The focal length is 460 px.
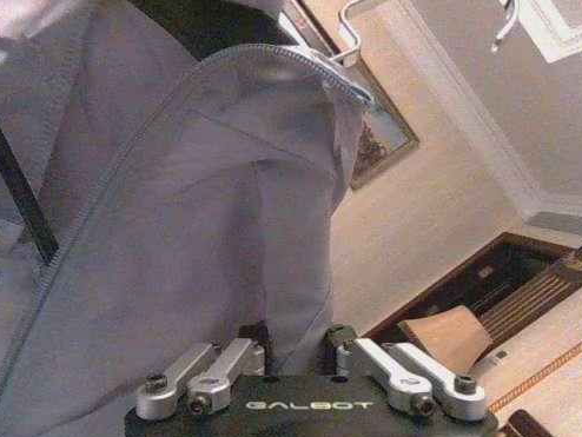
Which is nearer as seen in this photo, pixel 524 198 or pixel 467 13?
pixel 467 13

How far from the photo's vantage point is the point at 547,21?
2.492m

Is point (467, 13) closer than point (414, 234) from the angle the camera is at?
Yes

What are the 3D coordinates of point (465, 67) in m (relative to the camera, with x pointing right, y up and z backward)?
(1.246, 1.077, -3.365)

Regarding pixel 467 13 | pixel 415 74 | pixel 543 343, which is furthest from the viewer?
pixel 415 74

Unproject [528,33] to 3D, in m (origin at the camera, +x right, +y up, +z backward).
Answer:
(1.273, 0.994, -2.541)

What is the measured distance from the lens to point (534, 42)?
256.5 cm

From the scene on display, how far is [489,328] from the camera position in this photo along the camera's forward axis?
2642 mm

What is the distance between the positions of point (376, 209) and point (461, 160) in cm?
74.5

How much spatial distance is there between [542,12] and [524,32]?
0.117m

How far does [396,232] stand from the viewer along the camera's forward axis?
3.636m

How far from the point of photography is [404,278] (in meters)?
3.676

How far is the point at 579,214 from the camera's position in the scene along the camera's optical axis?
10.230 feet

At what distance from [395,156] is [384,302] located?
114.9cm

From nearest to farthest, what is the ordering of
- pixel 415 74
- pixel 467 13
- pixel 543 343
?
pixel 543 343 < pixel 467 13 < pixel 415 74

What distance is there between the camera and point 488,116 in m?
3.555

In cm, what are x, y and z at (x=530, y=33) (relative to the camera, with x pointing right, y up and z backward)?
(128.1, 99.0, -253.2)

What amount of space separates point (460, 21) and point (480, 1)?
31.4 cm

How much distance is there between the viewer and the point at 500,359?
7.767ft

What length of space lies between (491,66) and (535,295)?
1.490 metres

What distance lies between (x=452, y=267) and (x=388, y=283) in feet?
1.723

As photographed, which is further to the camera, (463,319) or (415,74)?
(415,74)

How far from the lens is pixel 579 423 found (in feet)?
5.777
